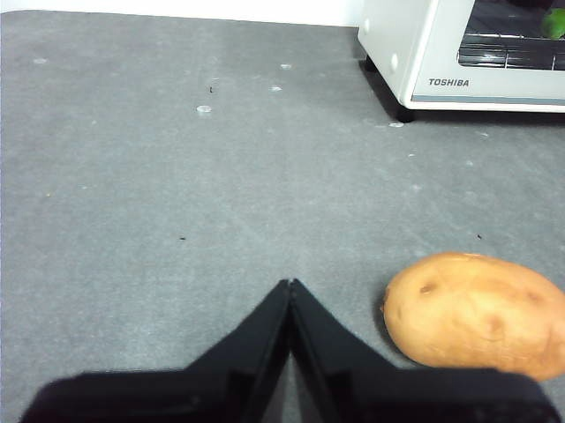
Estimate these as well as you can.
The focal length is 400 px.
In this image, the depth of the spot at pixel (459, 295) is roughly 0.189 m.
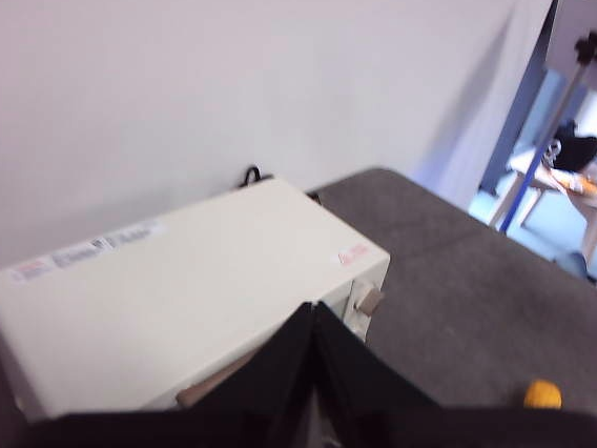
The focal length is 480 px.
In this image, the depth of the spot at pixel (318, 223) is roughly 0.576 m.
